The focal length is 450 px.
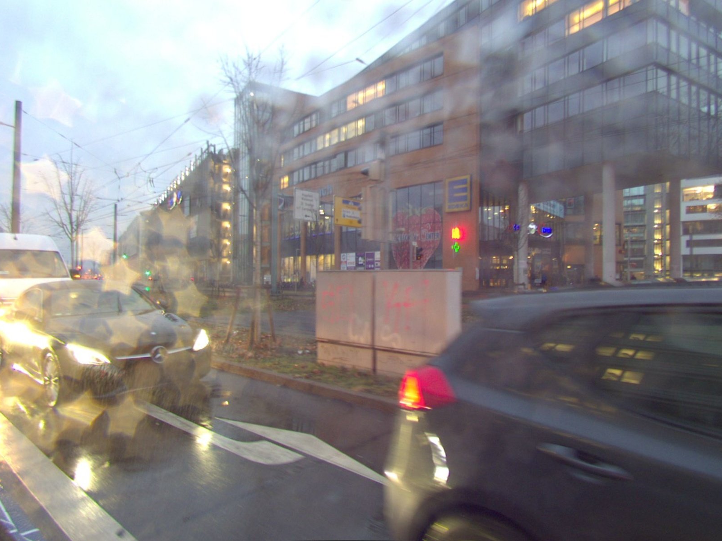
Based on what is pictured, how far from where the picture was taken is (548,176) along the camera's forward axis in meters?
37.6

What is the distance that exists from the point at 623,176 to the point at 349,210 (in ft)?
75.5

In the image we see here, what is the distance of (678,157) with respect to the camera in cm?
3160

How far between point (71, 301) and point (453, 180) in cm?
3627

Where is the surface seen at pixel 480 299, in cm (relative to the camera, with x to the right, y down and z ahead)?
(53, 13, 203)

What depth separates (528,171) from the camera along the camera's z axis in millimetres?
38272

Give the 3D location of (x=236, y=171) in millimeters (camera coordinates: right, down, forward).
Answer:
(-2253, -1752, 8099)

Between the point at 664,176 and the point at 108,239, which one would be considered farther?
the point at 108,239

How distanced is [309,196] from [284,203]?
106 feet

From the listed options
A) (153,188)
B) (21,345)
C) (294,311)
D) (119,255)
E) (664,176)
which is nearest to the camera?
(21,345)

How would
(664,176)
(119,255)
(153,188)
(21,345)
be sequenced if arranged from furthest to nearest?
(119,255), (664,176), (153,188), (21,345)

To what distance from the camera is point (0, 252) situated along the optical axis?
33.5 feet

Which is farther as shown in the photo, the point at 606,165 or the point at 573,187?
the point at 573,187

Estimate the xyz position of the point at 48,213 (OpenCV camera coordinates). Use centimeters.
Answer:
(-1146, -201, 1619)

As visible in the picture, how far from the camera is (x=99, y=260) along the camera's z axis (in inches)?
2231

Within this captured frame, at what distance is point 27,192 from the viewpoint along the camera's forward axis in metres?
21.6

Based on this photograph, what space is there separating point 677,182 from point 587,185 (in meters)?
6.59

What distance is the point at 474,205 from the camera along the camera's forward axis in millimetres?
39259

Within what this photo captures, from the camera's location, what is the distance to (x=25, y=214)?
80.4ft

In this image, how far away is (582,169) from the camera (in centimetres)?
3509

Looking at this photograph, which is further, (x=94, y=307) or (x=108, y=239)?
(x=108, y=239)

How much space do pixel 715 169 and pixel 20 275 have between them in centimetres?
4350

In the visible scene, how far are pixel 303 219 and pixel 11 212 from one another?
16.5m
